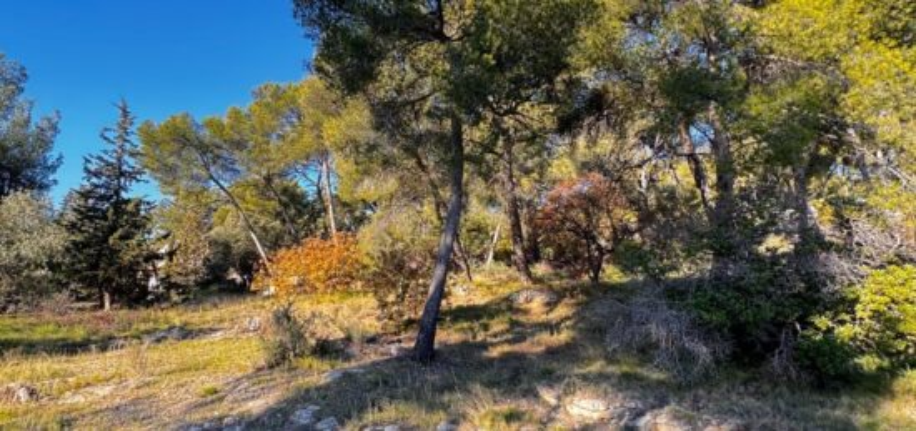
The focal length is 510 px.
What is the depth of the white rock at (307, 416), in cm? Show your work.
Edges: (289, 417), (318, 413)
Physical size ~ 30.2 cm
Apparent size = sqrt((318 - 289)**2 + (417 - 413)**2) = 29 px
Distance from the camera = focal length * physical size / apparent size = 510 * 30.2 / 29 = 531.1 cm
